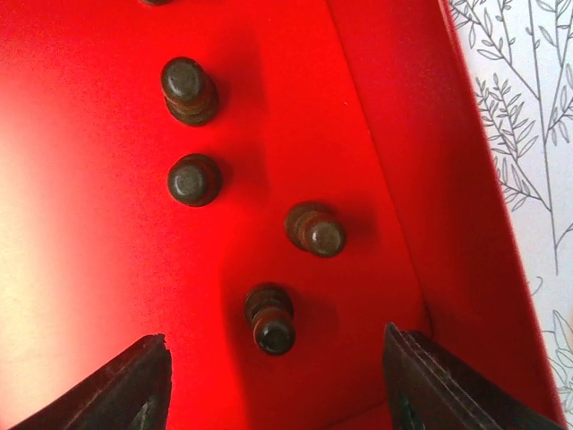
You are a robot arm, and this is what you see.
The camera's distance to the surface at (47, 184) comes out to 0.113 m.
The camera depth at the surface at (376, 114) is 0.112 m.
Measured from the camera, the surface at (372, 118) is 0.118 m away.
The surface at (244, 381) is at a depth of 0.127 m.
